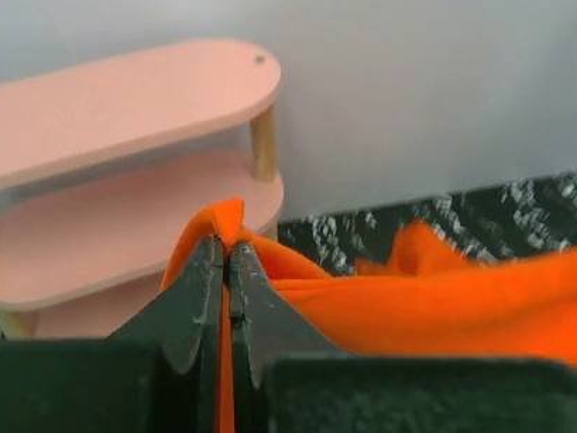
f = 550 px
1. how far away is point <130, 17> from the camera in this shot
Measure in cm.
It's 63.1 cm away.
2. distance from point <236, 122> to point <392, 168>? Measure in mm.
About 436 mm apart.
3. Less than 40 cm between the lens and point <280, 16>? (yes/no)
No.
